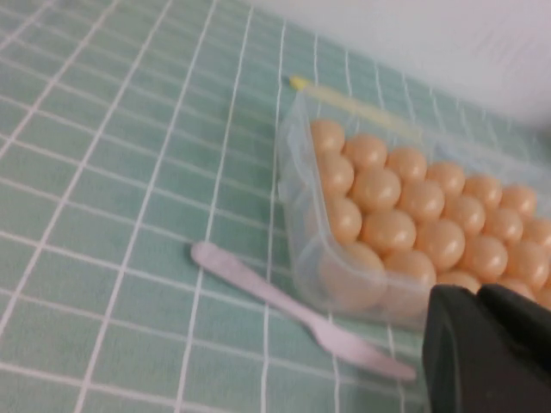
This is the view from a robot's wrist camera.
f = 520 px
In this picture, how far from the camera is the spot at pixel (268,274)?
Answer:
37.0 cm
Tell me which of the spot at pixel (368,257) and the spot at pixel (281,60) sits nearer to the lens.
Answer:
the spot at pixel (368,257)
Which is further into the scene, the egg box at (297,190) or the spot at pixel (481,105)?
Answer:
the spot at pixel (481,105)
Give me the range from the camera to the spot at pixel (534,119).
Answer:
88.0 cm
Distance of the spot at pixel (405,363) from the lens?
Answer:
35.8 cm
